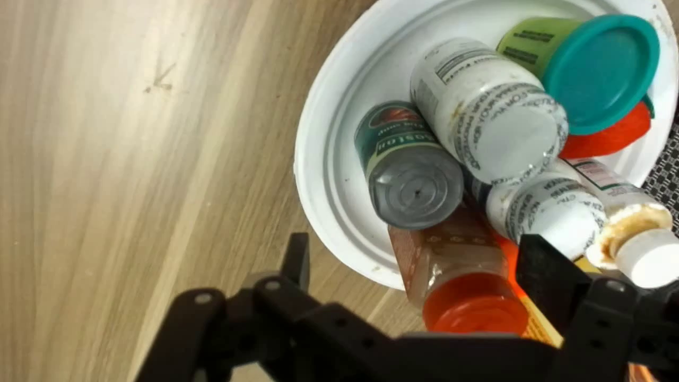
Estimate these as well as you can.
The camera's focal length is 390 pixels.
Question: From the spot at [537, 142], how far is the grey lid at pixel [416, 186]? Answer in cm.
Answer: 5.1

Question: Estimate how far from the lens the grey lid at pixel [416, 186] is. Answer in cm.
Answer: 17.3

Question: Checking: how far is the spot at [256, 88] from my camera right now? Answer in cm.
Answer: 21.4

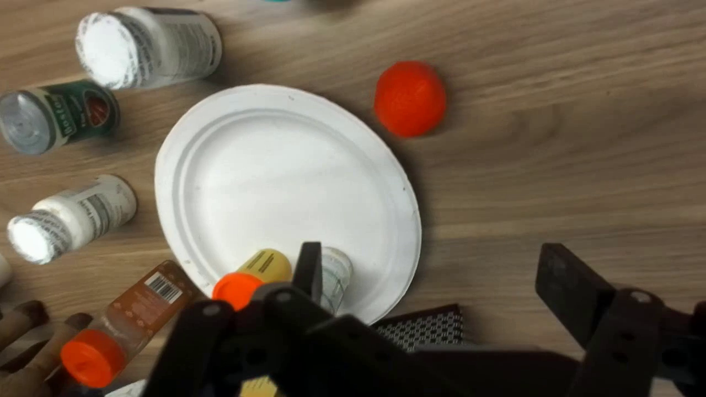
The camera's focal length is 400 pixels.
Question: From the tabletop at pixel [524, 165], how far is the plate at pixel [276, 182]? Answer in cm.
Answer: 18.4

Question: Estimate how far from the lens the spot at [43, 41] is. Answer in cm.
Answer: 32.7

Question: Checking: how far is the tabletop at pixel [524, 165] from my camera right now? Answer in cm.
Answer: 27.2

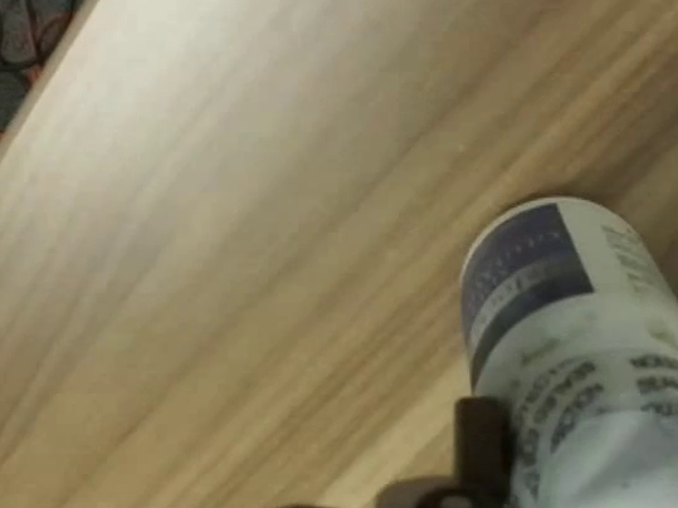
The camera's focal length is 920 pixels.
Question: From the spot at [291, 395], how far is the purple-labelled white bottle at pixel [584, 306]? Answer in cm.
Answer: 11.0

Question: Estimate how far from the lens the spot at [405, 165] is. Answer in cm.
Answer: 21.9

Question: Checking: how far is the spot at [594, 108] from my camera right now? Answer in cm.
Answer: 20.6

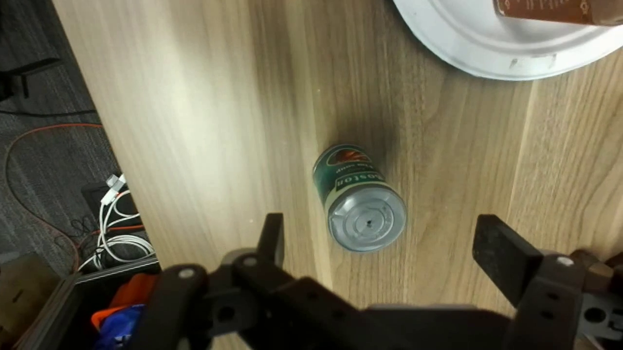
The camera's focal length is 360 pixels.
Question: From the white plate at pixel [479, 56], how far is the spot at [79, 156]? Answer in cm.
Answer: 143.3

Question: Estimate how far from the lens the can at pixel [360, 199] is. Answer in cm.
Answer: 19.3

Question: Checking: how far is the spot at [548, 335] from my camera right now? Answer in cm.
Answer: 7.6

